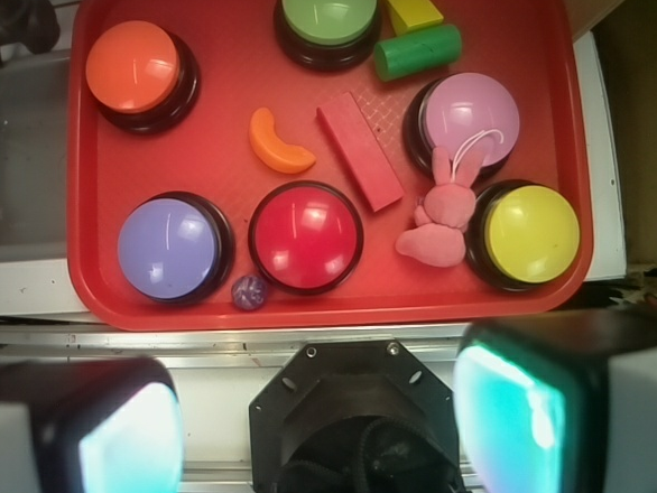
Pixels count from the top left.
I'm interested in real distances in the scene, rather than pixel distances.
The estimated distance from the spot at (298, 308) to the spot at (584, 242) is 9.0 inches.
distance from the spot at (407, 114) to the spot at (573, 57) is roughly 6.0 inches
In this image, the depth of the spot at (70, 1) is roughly 11.6 inches.
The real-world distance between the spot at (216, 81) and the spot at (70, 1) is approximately 6.4 inches.
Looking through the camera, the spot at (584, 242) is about 11.1 inches away.
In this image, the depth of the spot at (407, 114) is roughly 11.2 inches.
